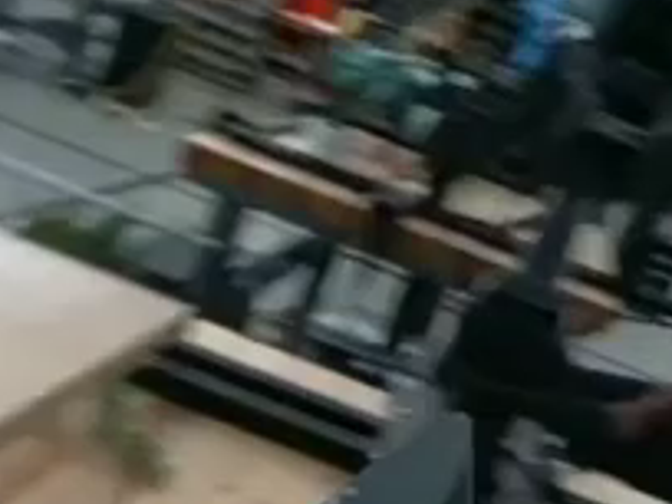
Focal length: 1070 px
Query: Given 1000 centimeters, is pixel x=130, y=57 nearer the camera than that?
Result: Yep.
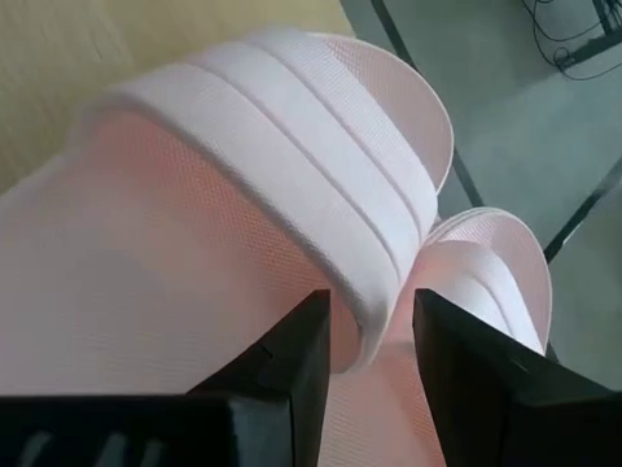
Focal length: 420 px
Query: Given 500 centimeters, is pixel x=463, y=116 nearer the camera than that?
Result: Yep.
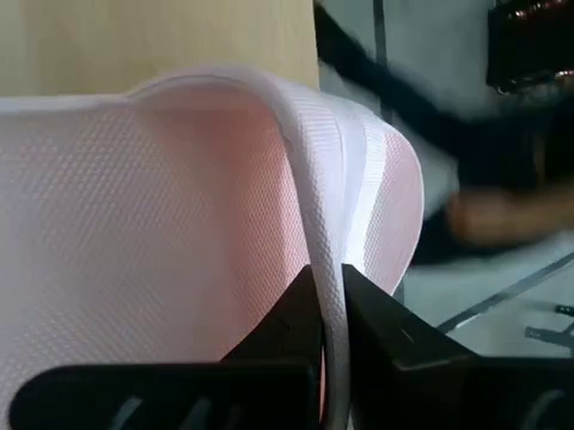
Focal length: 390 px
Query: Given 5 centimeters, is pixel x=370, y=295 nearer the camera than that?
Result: Nope.
